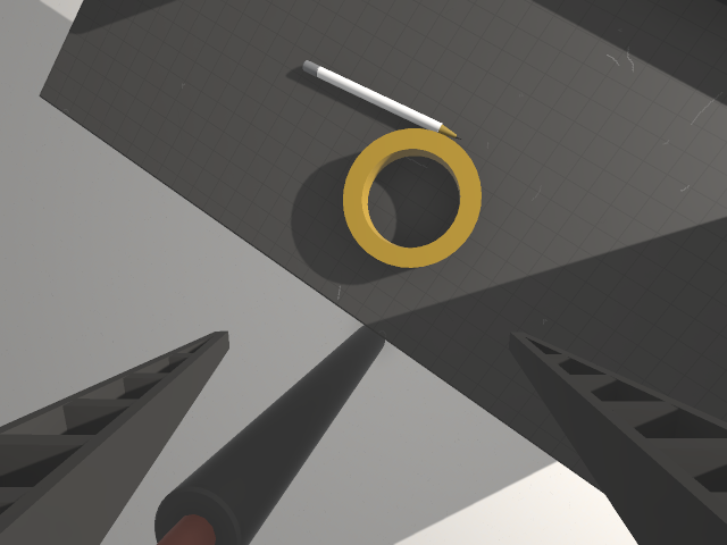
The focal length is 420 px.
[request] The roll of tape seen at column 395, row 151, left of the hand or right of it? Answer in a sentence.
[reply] Relative to the end effector, the roll of tape seen at column 395, row 151 falls on the right.
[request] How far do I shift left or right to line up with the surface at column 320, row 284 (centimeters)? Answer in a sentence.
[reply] The lateral shift required before the jaws line up with the surface at column 320, row 284 is 4.2 centimeters to the left.
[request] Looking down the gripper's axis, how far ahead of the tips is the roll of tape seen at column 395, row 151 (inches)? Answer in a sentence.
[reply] In the gripper's forward direction, the gap from the tips to the roll of tape seen at column 395, row 151 measures 7.5 inches.
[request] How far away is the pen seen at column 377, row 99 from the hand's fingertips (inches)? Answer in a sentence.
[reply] The pen seen at column 377, row 99 is located 9.7 inches from the end effector's fingertips.
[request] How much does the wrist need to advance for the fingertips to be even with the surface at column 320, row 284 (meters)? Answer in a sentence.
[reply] The forward distance from the fingertips along the approach axis to the surface at column 320, row 284 is 0.207 meters.
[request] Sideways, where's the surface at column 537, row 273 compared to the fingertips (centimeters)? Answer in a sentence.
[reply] Centering the tool tip on the surface at column 537, row 273 calls for a sideways translation of 13.3 centimeters to the right.
